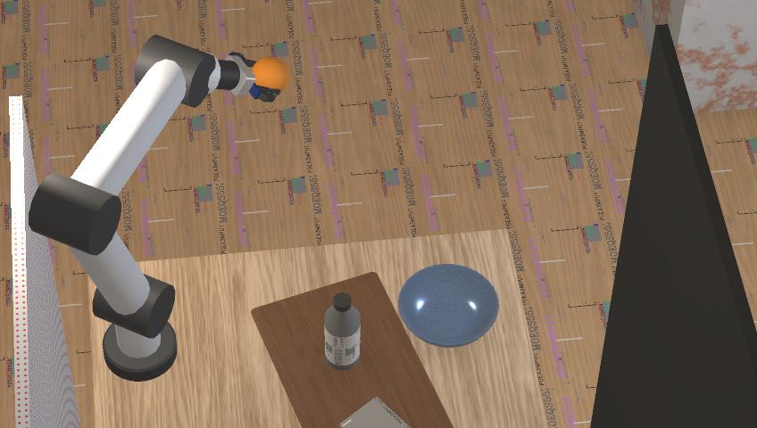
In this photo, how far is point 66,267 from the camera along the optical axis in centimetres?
458.8

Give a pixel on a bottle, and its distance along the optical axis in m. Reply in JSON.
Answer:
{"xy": [342, 333], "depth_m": 3.486}

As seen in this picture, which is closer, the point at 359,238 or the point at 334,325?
the point at 334,325

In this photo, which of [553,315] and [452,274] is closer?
[452,274]

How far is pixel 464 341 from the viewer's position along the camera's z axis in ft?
11.629

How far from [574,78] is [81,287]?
4.131 ft

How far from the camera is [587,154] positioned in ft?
15.775

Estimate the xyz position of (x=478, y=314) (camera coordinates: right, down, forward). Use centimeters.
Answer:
(17.1, 17.2, 363.4)

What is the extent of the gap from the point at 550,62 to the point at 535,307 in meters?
0.717

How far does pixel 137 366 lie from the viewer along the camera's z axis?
11.579ft

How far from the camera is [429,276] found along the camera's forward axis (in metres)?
3.650

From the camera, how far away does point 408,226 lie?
467.1 cm

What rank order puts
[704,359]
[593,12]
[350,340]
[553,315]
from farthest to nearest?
[593,12] > [553,315] > [350,340] > [704,359]

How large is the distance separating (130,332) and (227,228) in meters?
1.192

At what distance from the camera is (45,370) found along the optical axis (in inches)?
132.09

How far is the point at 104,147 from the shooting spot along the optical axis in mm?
3227

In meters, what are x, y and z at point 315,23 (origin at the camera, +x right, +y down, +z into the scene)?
(-0.150, -0.455, 5.057)

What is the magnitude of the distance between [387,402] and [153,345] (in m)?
0.403
